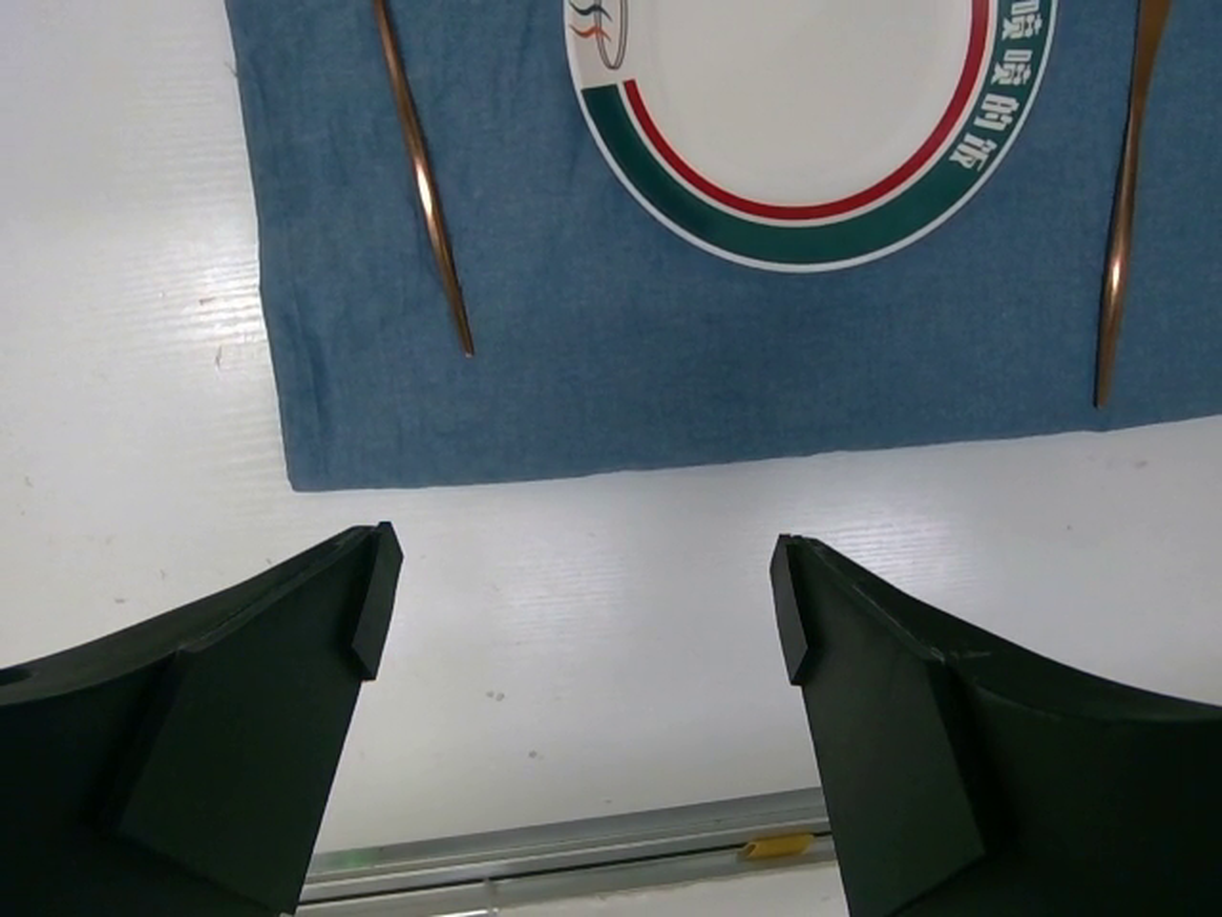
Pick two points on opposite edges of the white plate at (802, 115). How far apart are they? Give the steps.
Physical span: about 17.7 cm
Edges: (594, 136), (1014, 136)
Span in pixels = 1014 - 594 = 420 px
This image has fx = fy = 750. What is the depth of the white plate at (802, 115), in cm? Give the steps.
Distance = focal length * physical span / span in pixels = 750 * 17.7 / 420 = 31.6 cm
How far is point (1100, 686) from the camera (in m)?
0.077
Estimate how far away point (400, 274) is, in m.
0.330
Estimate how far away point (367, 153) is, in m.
0.317
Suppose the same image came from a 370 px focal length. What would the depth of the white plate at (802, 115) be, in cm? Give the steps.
Distance = focal length * physical span / span in pixels = 370 * 17.7 / 420 = 15.6 cm
